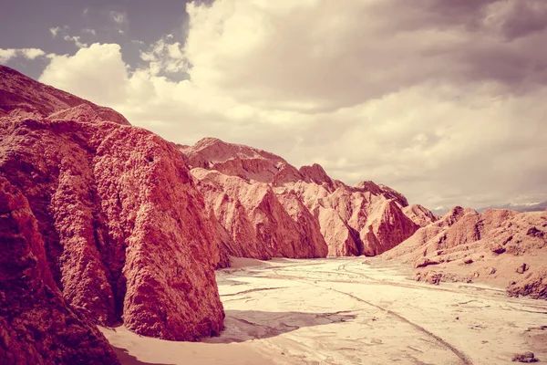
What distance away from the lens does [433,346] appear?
669 cm

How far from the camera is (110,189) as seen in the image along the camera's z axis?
6805 mm

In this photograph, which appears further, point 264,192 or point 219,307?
point 264,192

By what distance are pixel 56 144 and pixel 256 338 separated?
18.4 feet

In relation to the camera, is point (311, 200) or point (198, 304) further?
point (311, 200)

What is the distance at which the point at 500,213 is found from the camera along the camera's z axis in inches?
1024

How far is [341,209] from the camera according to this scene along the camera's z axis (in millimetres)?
65125

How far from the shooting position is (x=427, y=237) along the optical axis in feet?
102

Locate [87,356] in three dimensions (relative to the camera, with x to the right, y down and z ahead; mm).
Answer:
(-2121, 1975, 3766)

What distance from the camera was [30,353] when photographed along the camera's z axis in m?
3.15

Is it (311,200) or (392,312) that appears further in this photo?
(311,200)

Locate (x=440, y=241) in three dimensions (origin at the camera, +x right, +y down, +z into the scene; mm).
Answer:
(13225, 4648, 26172)

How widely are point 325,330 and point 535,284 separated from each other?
37.3ft

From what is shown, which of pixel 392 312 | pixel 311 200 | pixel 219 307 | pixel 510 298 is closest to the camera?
pixel 219 307

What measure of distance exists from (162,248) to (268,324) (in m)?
3.33

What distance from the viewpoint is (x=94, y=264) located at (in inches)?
231

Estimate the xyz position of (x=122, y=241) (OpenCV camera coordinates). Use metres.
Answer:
(-2.89, 1.13, 6.34)

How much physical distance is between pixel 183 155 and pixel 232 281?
2041 inches

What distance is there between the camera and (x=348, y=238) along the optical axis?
164 ft

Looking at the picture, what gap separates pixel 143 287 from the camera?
5.75 meters

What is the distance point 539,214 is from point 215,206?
2674 centimetres

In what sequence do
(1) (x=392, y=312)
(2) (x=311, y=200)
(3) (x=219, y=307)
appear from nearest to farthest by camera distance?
(3) (x=219, y=307) → (1) (x=392, y=312) → (2) (x=311, y=200)

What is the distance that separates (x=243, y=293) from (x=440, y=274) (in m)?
11.3
